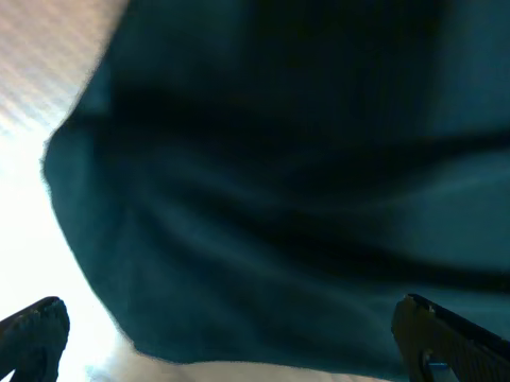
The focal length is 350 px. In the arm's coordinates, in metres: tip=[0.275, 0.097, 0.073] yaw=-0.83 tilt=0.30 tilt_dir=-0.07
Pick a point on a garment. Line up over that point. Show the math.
Garment: at (308, 155)
Going straight down, the gripper lands at: (193, 217)
Gap right in the picture ≈ 0.060 m
Gap up in the picture ≈ 0.030 m
Picture right, in the arm's axes = (cos(yaw), sin(yaw)) = (cos(-0.83), sin(-0.83)) = (0.675, -0.738)
Picture up, in the arm's axes = (-sin(yaw), cos(yaw)) = (0.738, 0.675)
Move = gap right * picture right + gap up * picture up = 0.060 * (0.675, -0.738) + 0.030 * (0.738, 0.675) = (0.063, -0.024) m
New position = tip + move = (0.275, 0.097) + (0.063, -0.024) = (0.338, 0.073) m
Distance to move = sqrt(0.063^2 + (-0.024)^2) = 0.067 m
Lined up before moving (within 0.02 m)? 0.067 >= 0.02, so no
